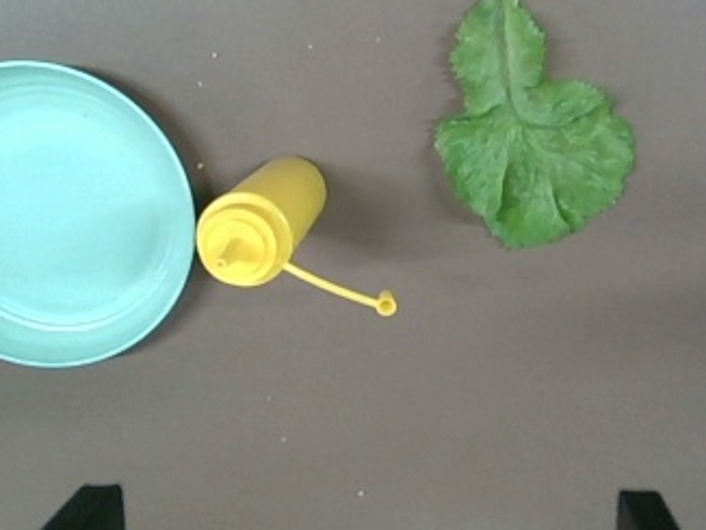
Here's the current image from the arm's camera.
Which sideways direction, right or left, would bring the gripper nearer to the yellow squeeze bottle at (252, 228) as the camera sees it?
left

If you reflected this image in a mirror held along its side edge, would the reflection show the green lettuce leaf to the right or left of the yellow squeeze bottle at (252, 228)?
left

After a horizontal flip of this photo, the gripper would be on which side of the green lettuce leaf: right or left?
right

